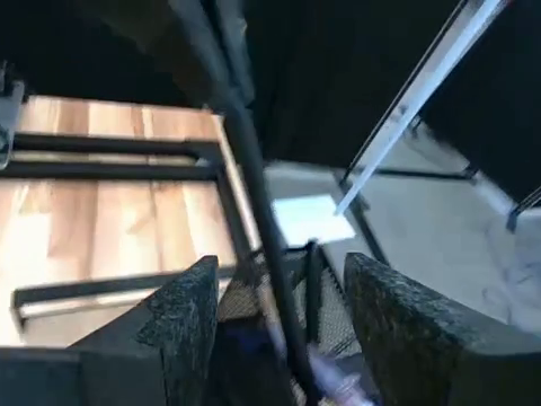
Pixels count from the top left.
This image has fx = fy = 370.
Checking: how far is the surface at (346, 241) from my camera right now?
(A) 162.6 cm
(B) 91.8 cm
A
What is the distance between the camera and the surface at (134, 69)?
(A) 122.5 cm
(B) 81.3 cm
A
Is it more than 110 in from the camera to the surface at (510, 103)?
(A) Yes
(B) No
B
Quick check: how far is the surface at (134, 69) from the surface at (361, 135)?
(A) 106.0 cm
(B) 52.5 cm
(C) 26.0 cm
A
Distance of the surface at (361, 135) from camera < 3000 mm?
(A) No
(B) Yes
B
